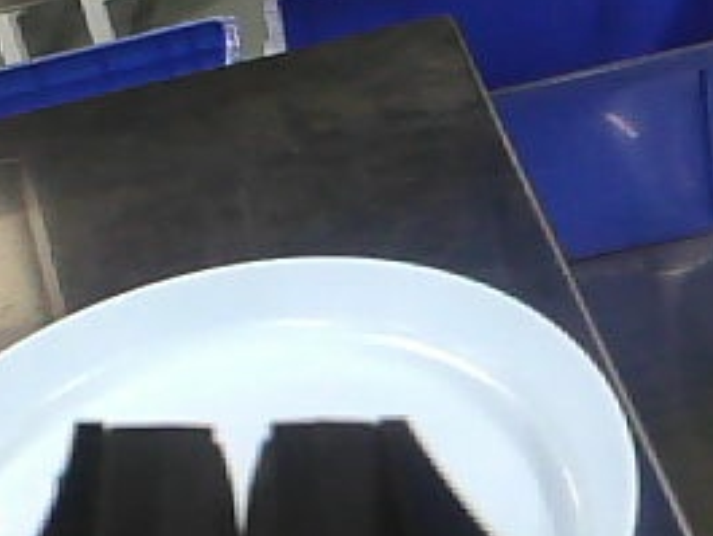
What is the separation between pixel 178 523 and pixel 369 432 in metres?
0.019

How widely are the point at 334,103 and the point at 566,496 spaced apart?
243 millimetres

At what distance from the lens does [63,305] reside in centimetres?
42.0

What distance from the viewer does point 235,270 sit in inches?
14.71

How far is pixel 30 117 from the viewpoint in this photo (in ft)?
1.824

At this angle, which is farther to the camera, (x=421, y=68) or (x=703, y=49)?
(x=703, y=49)

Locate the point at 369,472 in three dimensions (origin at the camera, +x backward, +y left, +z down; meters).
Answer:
(-0.106, -0.001, 0.016)

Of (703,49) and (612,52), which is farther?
(612,52)

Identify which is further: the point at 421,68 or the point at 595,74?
the point at 595,74

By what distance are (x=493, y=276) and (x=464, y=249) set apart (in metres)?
0.018

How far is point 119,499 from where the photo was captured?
0.332 ft

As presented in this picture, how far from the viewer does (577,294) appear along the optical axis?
14.50 inches

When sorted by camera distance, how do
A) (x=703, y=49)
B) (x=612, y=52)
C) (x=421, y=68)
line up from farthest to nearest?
(x=612, y=52)
(x=703, y=49)
(x=421, y=68)

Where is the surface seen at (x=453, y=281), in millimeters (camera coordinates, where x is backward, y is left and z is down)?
(-349, -25, 3)

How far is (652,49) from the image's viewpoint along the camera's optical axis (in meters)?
1.374

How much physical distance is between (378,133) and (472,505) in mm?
198

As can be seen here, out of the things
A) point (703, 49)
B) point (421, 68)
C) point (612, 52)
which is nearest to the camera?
point (421, 68)

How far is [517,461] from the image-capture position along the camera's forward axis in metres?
0.312

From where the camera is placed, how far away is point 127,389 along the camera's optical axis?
1.198 feet

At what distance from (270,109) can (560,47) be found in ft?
2.959

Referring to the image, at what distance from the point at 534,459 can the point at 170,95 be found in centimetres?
28.6

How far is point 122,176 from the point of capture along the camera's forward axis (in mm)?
490

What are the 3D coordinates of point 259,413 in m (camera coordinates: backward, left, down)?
(-0.348, 0.025, 0.037)
